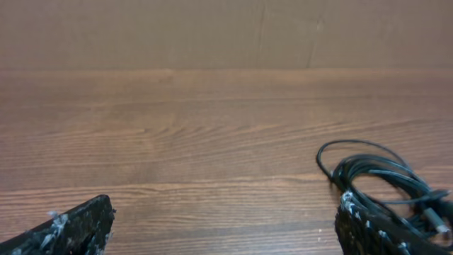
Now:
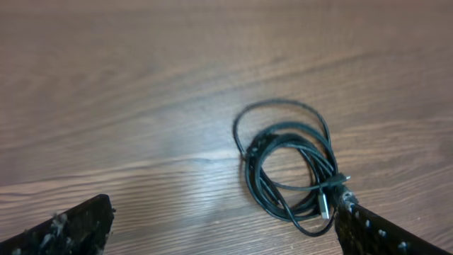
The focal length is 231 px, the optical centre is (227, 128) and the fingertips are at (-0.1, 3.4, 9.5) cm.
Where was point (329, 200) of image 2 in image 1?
[439, 213]
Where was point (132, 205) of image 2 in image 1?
[237, 207]
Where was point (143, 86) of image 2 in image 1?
[243, 133]
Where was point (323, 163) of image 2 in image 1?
[415, 183]
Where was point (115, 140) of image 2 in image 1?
[224, 162]
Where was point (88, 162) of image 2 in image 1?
[203, 174]
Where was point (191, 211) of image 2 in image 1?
[291, 217]
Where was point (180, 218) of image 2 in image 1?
[282, 222]
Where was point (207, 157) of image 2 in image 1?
[299, 178]
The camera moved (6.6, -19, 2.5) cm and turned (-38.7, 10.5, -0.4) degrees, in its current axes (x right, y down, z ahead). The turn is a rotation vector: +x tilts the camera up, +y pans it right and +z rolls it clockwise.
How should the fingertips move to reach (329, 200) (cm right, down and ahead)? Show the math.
Match in image 1: (439, 213)
Lens distortion: small
Corrected for the turn = (439, 213) rotated by (38.7, -10.5, 0.4) degrees = (370, 51)
Shift in y = 51 - 200 = -149 px
Pixels from centre = 51 - 128 = -77 px
Depth = (focal length × move down - pixels from centre × move ahead) / shift = (231 × (-19) - (-77) × 2.5) / (-149) = (-4389 - (-192.5)) / (-149) = -4196.5 / (-149) = 28.2 cm
Right of the camera ≈ 12.6 cm
Down from the camera ≈ 8.9 cm
Offset = (right, down, depth) - fingertips = (12.6, 8.9, 28.2) - (-0.1, 3.4, 9.5) = (12.7, 5.5, 18.7) cm
Is that point where the fingertips would close? no
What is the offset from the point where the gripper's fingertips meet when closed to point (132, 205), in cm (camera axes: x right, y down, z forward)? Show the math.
Match in image 1: (237, 207)
Lens distortion: small
Corrected for the turn = (237, 207) rotated by (38.7, -10.5, 0.4) degrees = (193, 44)
Shift in y = 44 - 205 = -161 px
Pixels from centre = 44 - 128 = -84 px
Depth = (focal length × move down - pixels from centre × move ahead) / shift = (231 × (-19) - (-84) × 2.5) / (-161) = (-4389 - (-210)) / (-161) = -4179 / (-161) = 26.0 cm
Right of the camera ≈ -10.8 cm
Down from the camera ≈ 8.8 cm
Offset = (right, down, depth) - fingertips = (-10.8, 8.8, 26.0) - (-0.1, 3.4, 9.5) = (-10.7, 5.4, 16.5) cm
Is that point where the fingertips would close? no
